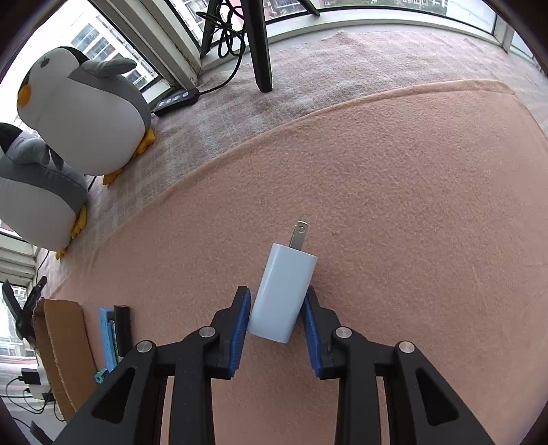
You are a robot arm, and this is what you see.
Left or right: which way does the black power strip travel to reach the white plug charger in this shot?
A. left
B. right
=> B
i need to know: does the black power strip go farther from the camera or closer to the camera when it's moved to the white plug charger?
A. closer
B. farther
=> A
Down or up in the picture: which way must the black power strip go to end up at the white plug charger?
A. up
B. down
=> B
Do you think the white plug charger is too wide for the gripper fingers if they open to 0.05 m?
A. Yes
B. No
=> B
